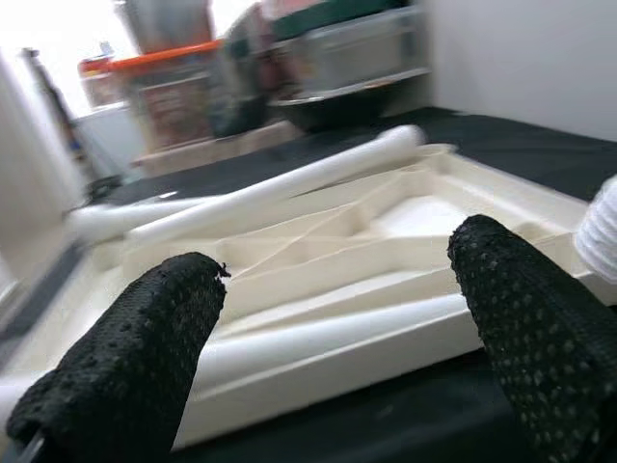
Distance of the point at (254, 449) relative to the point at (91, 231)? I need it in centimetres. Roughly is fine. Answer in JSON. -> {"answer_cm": 36}
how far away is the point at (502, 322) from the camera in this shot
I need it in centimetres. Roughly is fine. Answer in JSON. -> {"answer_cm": 8}
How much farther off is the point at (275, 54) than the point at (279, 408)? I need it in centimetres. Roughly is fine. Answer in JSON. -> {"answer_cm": 97}
